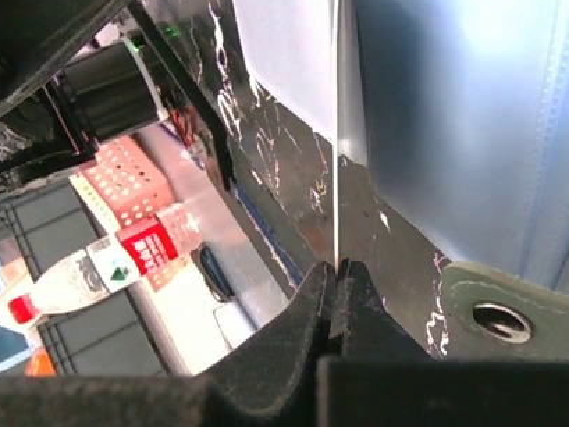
Depth of the surface at 501,363 from the viewer? Answer in centimeters.
3.3
Is it the surface at 310,341 or the surface at 242,288 that's closer to the camera?
surface at 310,341
How far does the surface at 502,203 lie from the point of view of this shot? Answer in centimeters.
12.4
What's the depth of the surface at 288,224 in this frame? Answer in centimeters.
33.7
Can you estimate how far the surface at 497,401 is from the surface at 288,224? Answer in centimeters.
30.7
please estimate depth for the surface at 497,401
Answer in centimeters.
3.1
